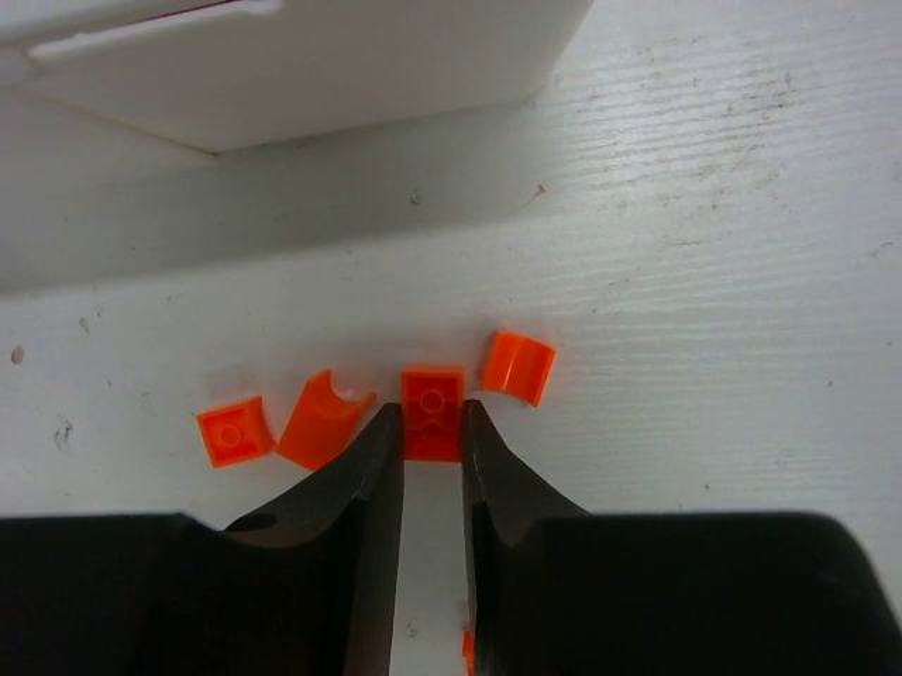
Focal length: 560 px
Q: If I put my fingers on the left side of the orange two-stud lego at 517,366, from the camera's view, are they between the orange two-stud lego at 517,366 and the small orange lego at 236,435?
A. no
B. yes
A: B
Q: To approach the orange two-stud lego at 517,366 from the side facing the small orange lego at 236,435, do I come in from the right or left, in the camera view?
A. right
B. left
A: B
